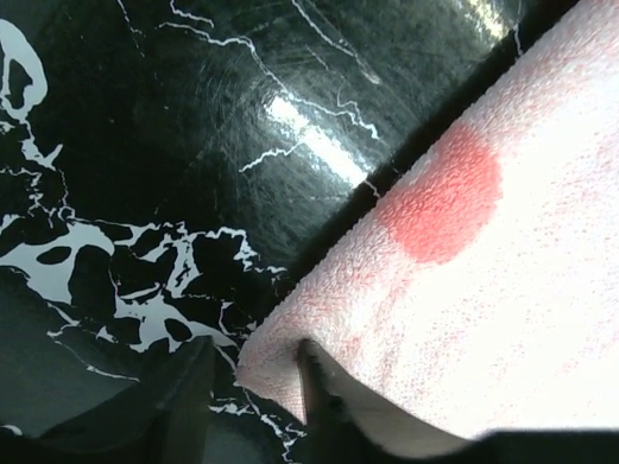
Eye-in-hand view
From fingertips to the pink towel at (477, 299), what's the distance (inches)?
3.0 inches.

